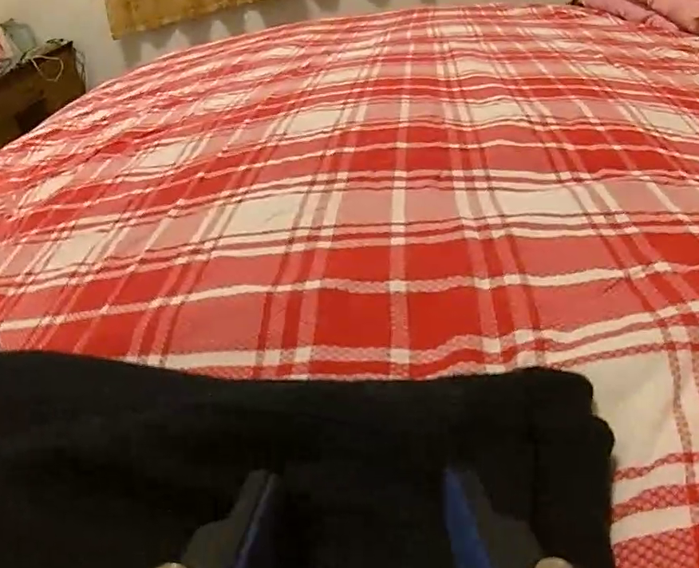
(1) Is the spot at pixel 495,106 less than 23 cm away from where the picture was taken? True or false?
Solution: false
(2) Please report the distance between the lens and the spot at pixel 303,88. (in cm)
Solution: 56.1 cm
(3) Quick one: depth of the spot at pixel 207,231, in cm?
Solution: 30.3 cm
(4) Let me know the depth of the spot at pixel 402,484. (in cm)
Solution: 12.1 cm
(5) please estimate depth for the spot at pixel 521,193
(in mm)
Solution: 279 mm
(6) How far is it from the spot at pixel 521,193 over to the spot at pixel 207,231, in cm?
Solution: 19.5 cm
